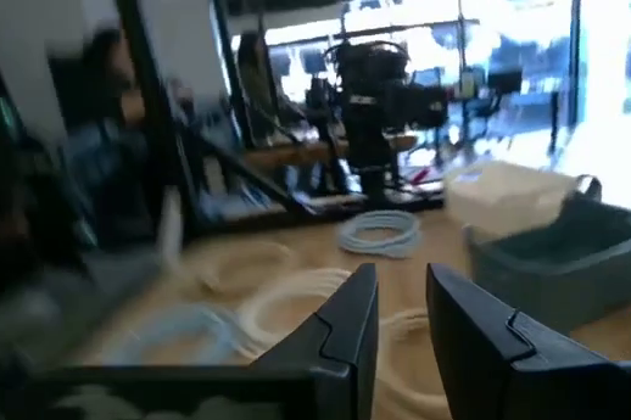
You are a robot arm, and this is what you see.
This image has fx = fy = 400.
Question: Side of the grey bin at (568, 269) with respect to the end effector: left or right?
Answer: Going by the photo, right.

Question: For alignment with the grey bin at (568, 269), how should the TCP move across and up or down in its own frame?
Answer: You'd move 16.2 centimeters to the right and 11.1 centimeters down.

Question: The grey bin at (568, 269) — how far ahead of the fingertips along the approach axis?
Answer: Something like 21.7 centimeters.

